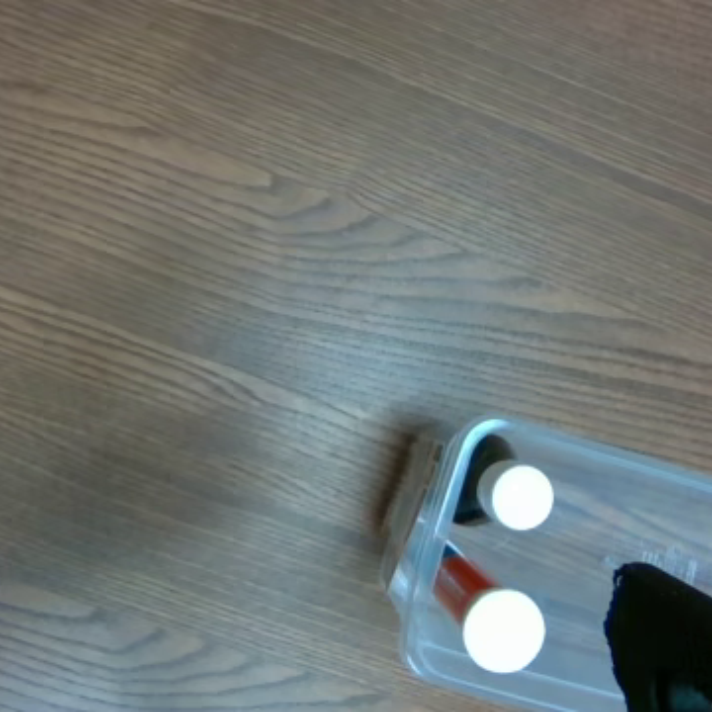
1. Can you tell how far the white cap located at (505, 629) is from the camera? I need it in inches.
Depth: 10.4 in.
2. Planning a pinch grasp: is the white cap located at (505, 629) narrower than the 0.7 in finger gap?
No.
